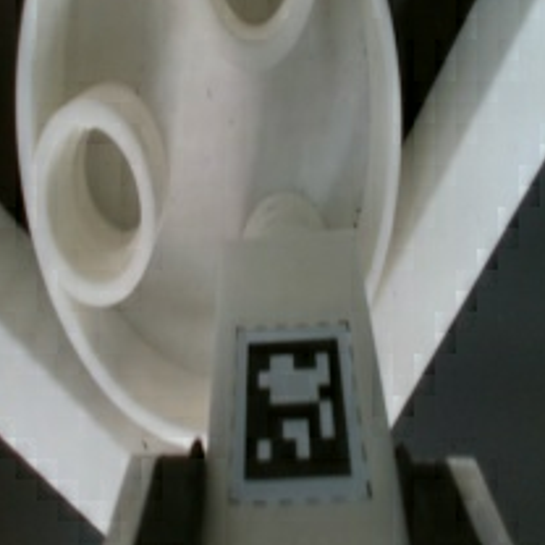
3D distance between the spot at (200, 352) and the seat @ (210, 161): 3.9 cm
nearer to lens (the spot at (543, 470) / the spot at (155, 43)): the spot at (155, 43)
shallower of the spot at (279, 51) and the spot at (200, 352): the spot at (279, 51)
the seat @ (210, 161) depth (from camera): 13.3 cm
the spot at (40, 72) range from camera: 11.1 cm
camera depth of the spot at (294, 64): 12.7 cm
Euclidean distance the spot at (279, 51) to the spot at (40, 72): 6.4 cm
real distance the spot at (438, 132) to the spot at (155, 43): 8.6 cm
